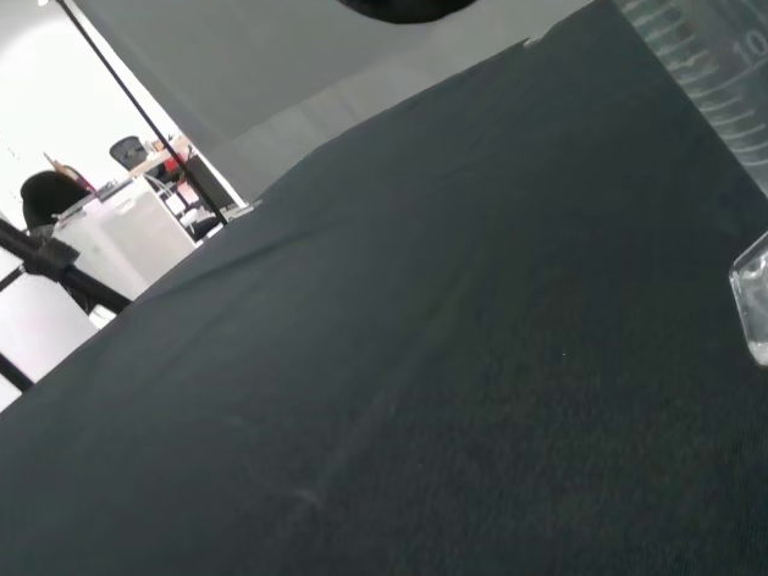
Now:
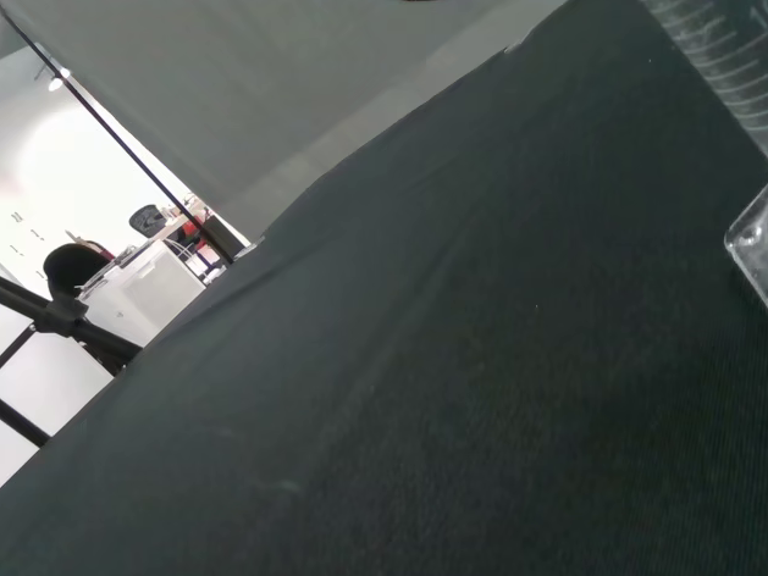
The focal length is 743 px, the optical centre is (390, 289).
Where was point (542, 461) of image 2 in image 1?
[573, 525]
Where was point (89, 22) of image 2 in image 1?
out of view
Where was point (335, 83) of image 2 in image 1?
[338, 40]
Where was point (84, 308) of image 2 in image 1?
[75, 254]
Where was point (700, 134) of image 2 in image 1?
[732, 199]
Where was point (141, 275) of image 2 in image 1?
[120, 211]
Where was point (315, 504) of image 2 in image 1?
[337, 520]
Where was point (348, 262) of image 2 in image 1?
[358, 255]
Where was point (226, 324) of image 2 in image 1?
[226, 295]
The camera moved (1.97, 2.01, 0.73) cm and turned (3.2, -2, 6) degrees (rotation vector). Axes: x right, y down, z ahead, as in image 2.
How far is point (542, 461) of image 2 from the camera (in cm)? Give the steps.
Same point in image 1: (573, 525)
Lens distortion: small
Without the rotation = (573, 525) rotated by (-3.2, 2, -6) degrees = (631, 552)
Parallax in y = 552 − 461 = 91 px
Pixels from centre = 552 − 289 = 263 px
Depth = (focal length × move down − pixels from centre × move ahead) ÷ parallax = (743 × 2.01 − 263 × 0.73) ÷ 91 = (1493.43 − 191.99) ÷ 91 = 1301.44 ÷ 91 = 14.3 cm
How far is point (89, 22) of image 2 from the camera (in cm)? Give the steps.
Same point in image 1: out of view, so can't triangulate
Depth ≈ 212.2 cm
